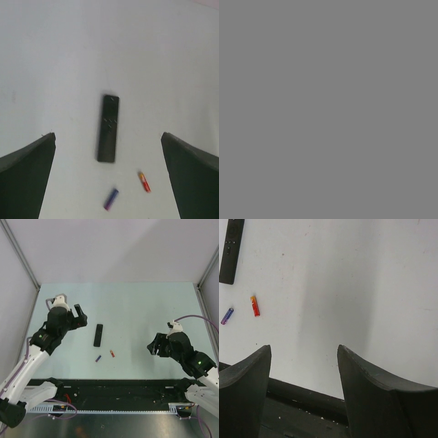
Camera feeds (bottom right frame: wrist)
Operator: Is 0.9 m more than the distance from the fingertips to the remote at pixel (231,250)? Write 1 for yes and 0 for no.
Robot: 1
